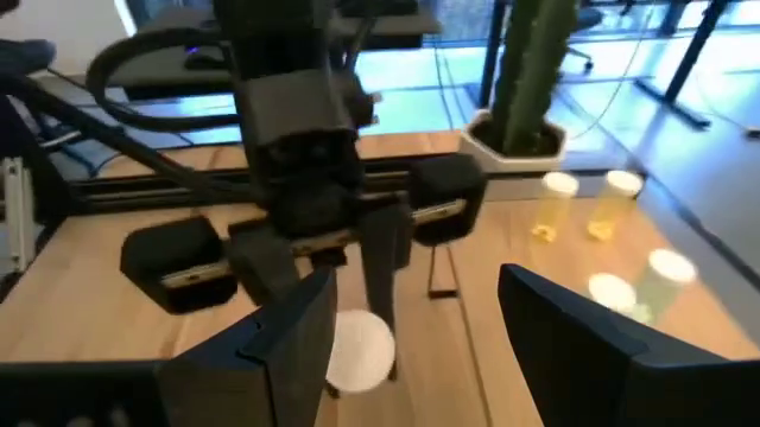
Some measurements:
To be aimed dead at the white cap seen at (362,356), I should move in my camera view down.
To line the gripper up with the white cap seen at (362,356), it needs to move 1.9 centimeters to the left.
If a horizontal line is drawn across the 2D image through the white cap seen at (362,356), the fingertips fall above it.
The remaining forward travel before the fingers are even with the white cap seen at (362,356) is 0.9 centimeters.
